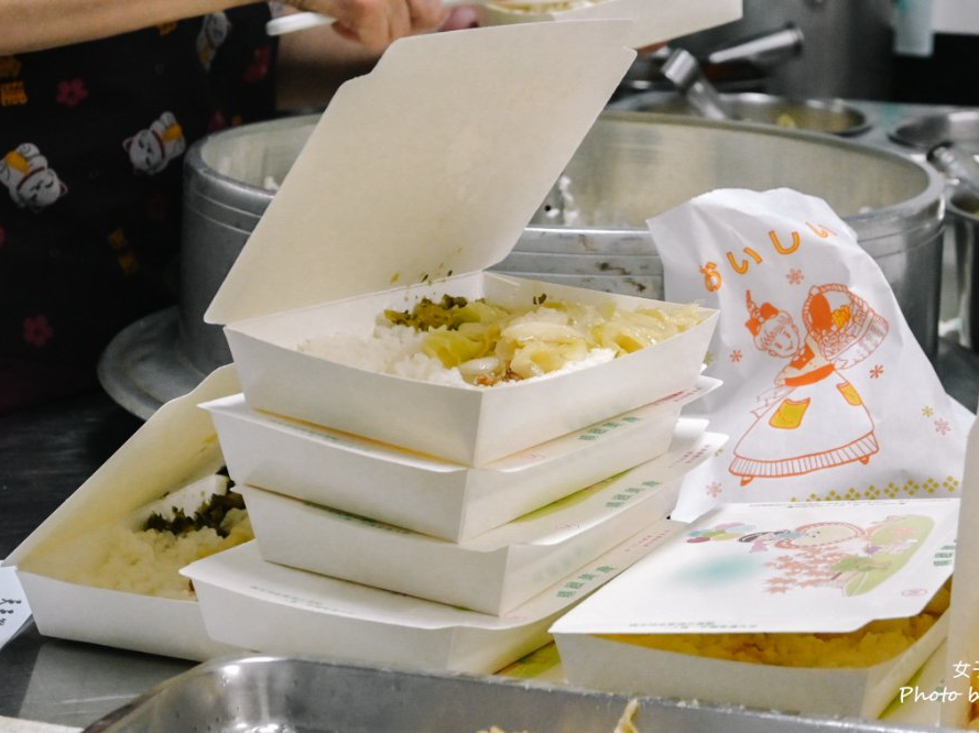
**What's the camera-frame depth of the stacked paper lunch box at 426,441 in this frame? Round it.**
33 in

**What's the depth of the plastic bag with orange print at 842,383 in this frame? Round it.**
42 in

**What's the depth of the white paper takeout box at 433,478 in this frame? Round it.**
33 in

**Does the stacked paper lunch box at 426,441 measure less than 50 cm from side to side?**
yes

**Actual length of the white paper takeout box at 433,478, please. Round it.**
7 in

